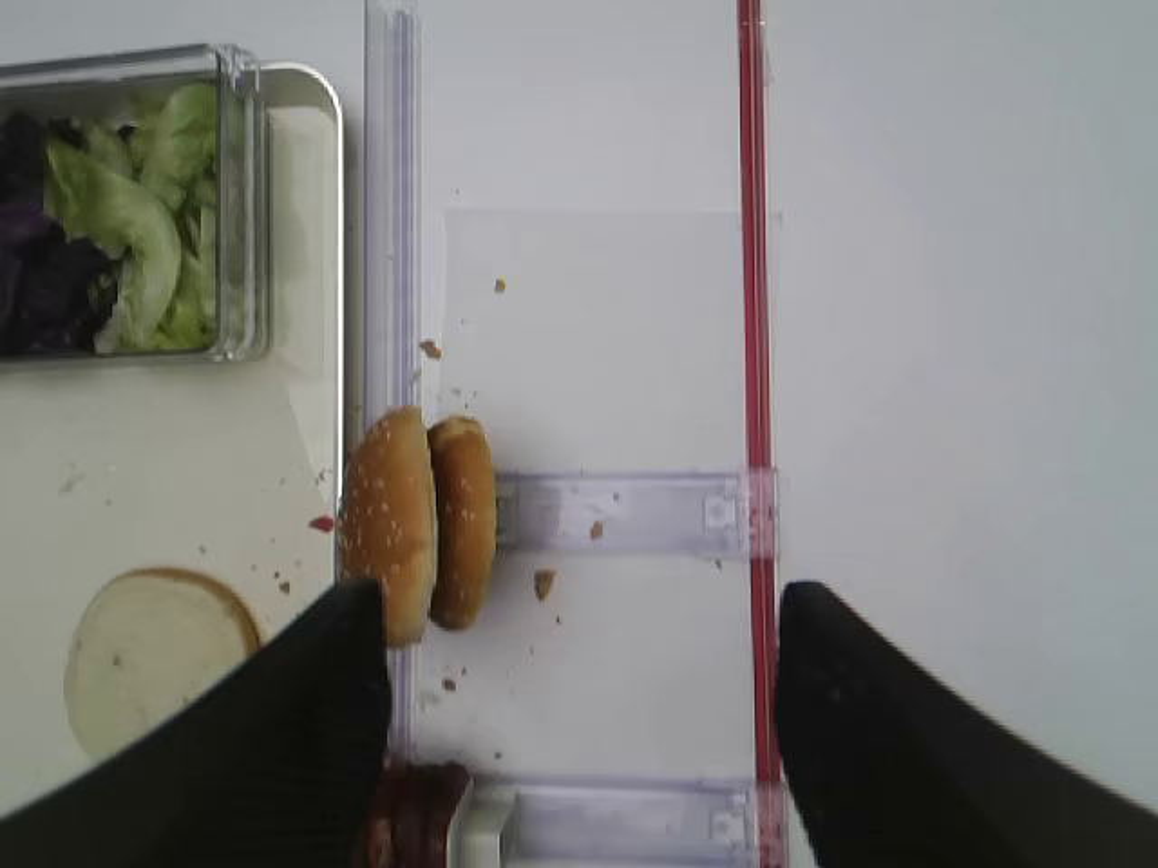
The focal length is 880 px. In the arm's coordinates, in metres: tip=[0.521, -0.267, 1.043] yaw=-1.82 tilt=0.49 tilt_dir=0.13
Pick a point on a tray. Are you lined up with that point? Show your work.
Tray: at (203, 469)
Where the gripper would land: (700, 528)
Error right in the image ≈ -0.234 m
Error up in the image ≈ 0.026 m
Image right, in the arm's axes = (cos(yaw), sin(yaw)) = (cos(-1.82), sin(-1.82)) = (-0.247, -0.969)
Image up, in the arm's axes = (-sin(yaw), cos(yaw)) = (0.969, -0.247)
Move = error right × image right + error up × image up = -0.234 × (-0.247, -0.969) + 0.026 × (0.969, -0.247) = (0.083, 0.220) m
New position = tip + move = (0.521, -0.267) + (0.083, 0.220) = (0.604, -0.047) m
Length of the move = √(0.083² + 0.220²) = 0.235 m
Lined up (within 0.02 m)? 0.235 ≥ 0.02, so no
